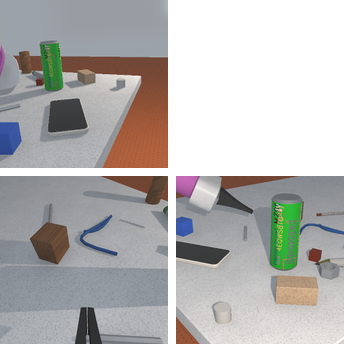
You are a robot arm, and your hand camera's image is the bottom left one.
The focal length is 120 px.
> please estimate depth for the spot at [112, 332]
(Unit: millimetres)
The spot at [112, 332] is at a depth of 136 mm.
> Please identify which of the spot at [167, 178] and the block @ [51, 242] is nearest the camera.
When the spot at [167, 178] and the block @ [51, 242] are compared by distance to the camera, the closer is the block @ [51, 242].
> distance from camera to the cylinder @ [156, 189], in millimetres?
The estimated depth of the cylinder @ [156, 189] from the camera is 305 mm.
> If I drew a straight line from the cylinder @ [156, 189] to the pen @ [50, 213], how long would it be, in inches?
The distance of the cylinder @ [156, 189] from the pen @ [50, 213] is about 11.1 in.
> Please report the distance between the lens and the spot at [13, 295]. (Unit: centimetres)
The spot at [13, 295] sits 16.8 cm from the camera.
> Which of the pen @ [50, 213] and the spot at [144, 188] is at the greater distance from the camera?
Of the pen @ [50, 213] and the spot at [144, 188], the one sitting further away is the spot at [144, 188].
